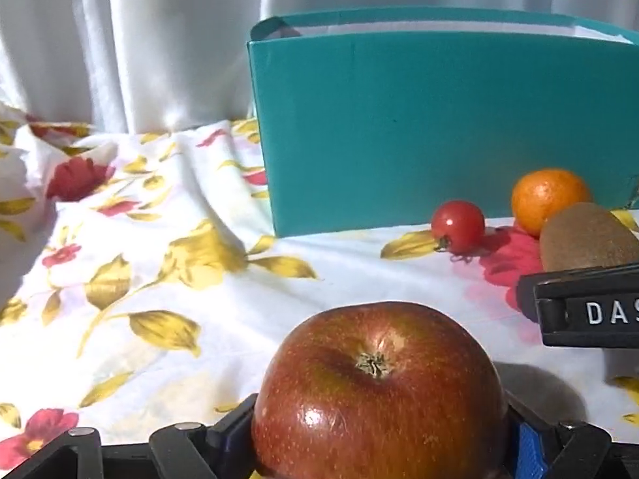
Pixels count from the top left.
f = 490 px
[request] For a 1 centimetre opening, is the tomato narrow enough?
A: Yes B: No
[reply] B
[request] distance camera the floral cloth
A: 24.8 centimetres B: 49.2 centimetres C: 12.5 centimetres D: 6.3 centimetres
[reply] A
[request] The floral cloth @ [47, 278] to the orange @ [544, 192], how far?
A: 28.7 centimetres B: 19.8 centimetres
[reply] A
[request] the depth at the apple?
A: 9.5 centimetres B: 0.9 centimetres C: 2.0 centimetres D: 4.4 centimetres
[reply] A
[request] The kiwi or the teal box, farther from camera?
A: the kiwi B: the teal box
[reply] B
